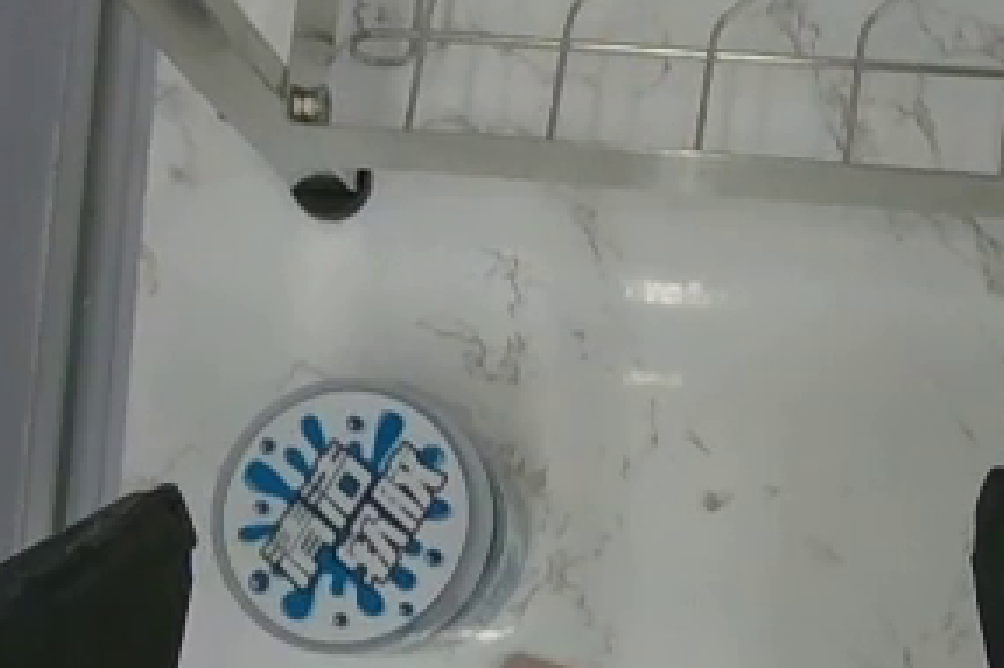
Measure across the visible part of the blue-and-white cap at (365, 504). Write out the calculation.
Actual size ≈ 6.2 cm
Edges: (365, 382), (365, 652)
Size in pixels = 652 − 382 = 270 px
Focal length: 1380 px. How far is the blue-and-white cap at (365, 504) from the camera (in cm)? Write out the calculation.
Distance from the camera = focal length × actual size / size in pixels = 1380 × 6.2 / 270 = 31.7 cm
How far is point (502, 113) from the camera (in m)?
0.408
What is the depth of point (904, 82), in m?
0.397
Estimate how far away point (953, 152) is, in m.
0.391
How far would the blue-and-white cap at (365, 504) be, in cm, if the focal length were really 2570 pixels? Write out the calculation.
Distance from the camera = focal length × actual size / size in pixels = 2570 × 6.2 / 270 = 59.0 cm
